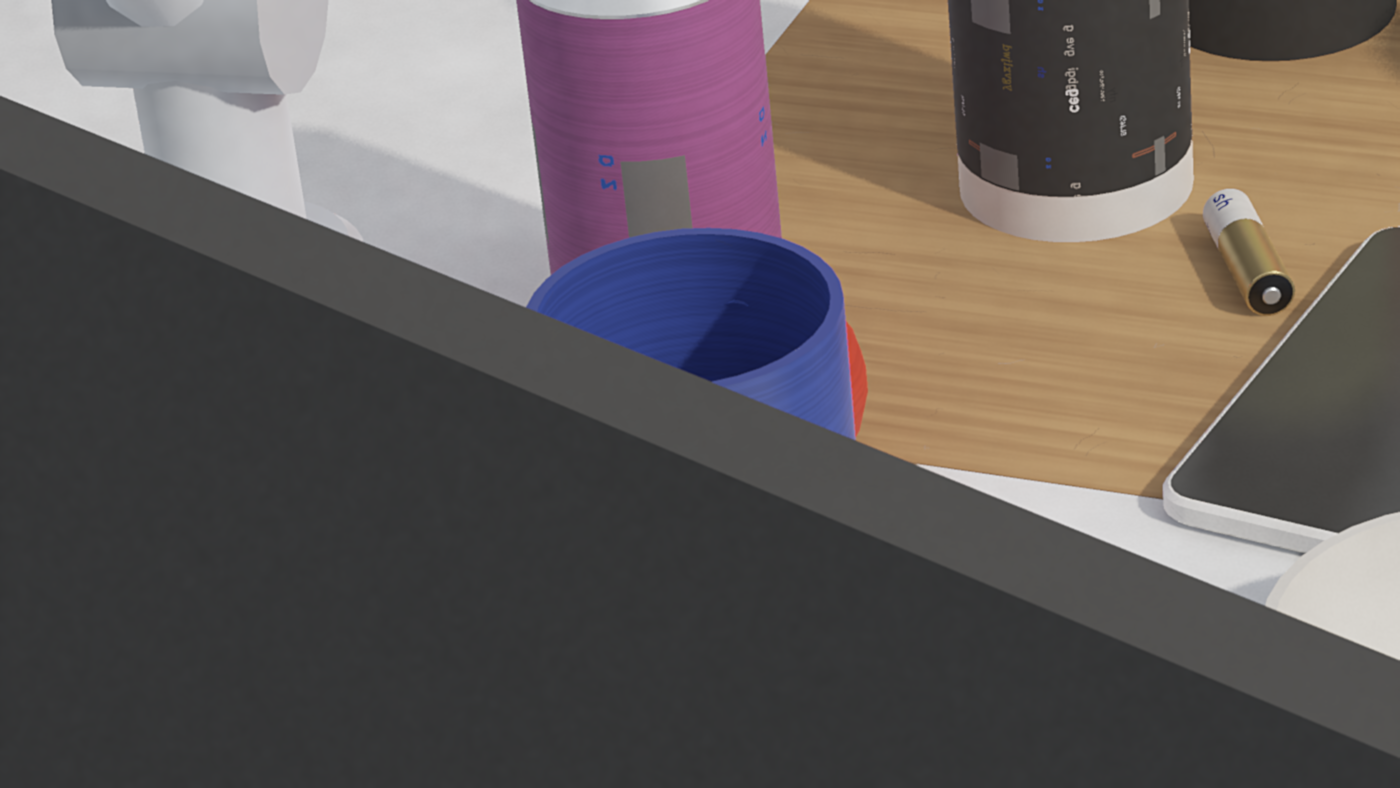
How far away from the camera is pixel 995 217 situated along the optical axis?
3.890 feet

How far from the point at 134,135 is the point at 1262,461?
415 millimetres

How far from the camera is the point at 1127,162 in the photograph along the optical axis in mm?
1166

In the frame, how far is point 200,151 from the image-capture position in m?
1.106

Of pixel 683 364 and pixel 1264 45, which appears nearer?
pixel 683 364

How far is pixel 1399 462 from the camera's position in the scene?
1049 mm

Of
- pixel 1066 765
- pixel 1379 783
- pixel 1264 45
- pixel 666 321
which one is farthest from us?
pixel 1264 45

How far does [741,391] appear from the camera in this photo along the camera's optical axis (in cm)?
91.1

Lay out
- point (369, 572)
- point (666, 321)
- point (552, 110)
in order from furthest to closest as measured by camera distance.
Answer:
point (552, 110) > point (666, 321) > point (369, 572)

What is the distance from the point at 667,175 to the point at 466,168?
174mm

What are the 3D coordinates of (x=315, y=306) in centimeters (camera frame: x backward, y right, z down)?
(-72.4, -6.9, -1.6)

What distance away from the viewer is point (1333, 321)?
1111 mm

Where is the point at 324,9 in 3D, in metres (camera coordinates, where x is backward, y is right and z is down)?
(-1.119, -0.104, -0.107)

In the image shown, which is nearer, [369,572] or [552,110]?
[369,572]

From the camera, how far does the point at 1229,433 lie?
1.068 meters

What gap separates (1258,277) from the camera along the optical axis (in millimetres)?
1125

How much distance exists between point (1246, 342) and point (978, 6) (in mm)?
124

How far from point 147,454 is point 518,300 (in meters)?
0.396

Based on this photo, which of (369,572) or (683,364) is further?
(683,364)

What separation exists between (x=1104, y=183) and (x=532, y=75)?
18.0 centimetres

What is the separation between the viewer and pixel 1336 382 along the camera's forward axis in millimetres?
1085

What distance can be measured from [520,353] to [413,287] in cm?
3.3

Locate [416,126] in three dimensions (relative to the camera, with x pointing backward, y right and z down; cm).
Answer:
(-127.8, -9.0, -8.5)
